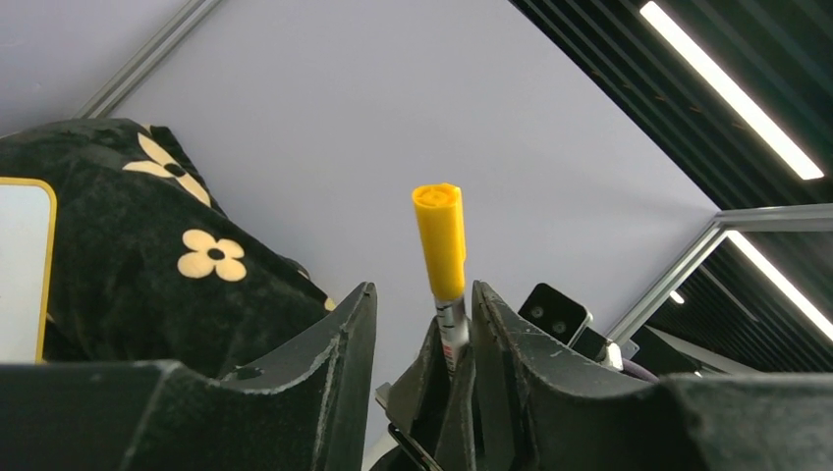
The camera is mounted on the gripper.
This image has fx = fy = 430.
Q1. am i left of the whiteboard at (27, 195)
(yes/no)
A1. no

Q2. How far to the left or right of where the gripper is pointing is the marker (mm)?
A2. 4 to the right

